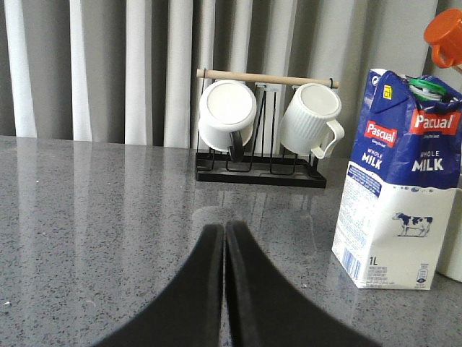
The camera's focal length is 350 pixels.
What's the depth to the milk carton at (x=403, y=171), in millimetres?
296 millimetres
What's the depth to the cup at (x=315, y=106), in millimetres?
542 millimetres
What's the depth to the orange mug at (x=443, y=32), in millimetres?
583 millimetres
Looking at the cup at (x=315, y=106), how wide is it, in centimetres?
9.6 centimetres
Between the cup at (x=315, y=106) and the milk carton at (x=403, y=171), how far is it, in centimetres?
26.2 centimetres
